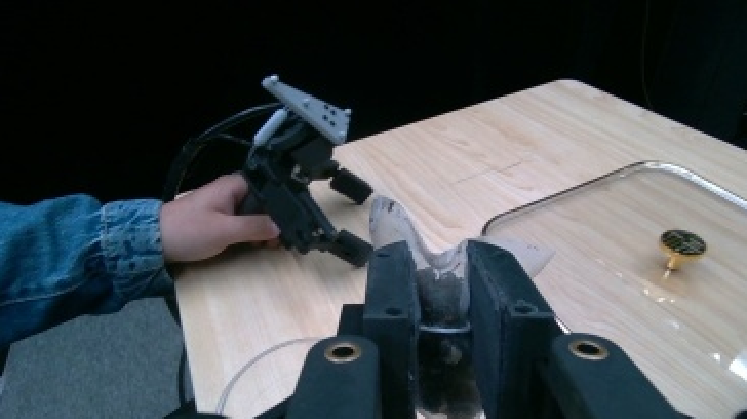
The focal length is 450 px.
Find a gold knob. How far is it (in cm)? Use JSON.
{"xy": [682, 245], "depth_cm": 34.5}
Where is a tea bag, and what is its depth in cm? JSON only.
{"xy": [450, 401], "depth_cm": 10.7}
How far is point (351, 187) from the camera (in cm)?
45.1
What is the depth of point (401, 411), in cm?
7.8
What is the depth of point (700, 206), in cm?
42.4
